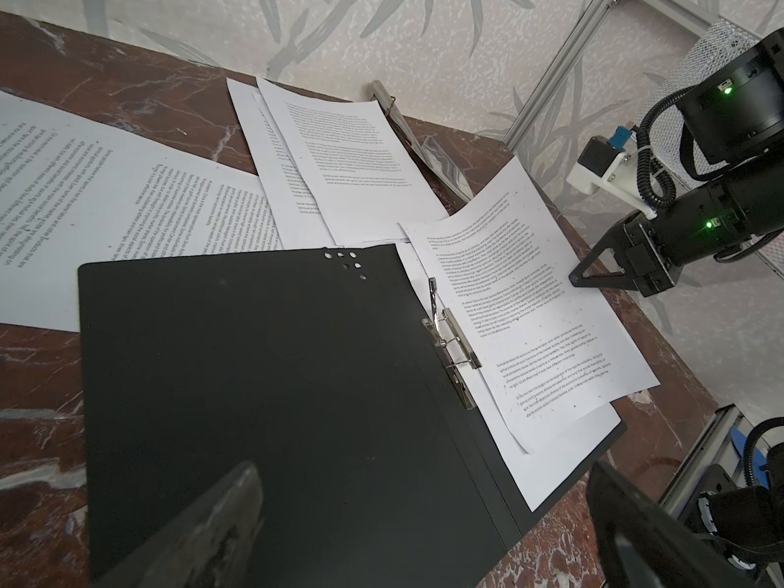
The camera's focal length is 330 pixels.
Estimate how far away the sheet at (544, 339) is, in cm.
40.7
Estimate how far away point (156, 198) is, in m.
0.300
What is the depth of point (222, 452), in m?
0.216
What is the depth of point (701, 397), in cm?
56.4
